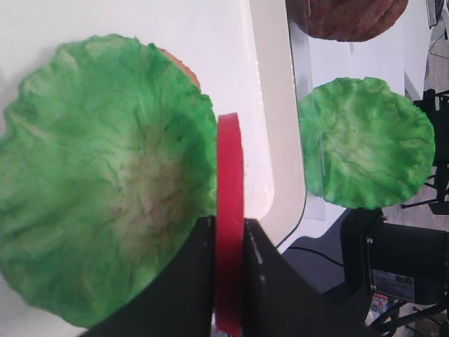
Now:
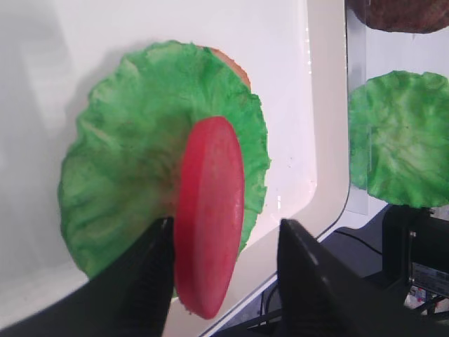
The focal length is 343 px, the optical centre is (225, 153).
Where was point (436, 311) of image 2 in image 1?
[399, 316]
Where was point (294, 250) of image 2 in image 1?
on the gripper
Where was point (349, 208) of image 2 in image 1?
[306, 215]
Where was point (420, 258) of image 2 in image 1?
[379, 264]
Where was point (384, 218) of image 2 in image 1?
[341, 227]
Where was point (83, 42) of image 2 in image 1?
[14, 36]
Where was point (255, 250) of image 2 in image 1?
hidden
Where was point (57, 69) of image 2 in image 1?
out of view
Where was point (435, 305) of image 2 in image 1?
[397, 310]
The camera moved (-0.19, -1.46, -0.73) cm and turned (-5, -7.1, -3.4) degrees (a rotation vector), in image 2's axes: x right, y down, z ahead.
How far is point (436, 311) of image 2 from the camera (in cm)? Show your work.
In image 1: (399, 316)
Lens distortion: small
Without the rotation = (399, 316) rotated by (5, 7.1, 3.4) degrees = (438, 302)
Parallax in y = 302 − 311 = -9 px, too small to triangulate
Depth by eye ≈ 46.3 cm
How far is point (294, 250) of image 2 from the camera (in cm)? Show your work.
In image 1: it moves with the camera, so can't triangulate
Depth by eye ≈ 9.8 cm
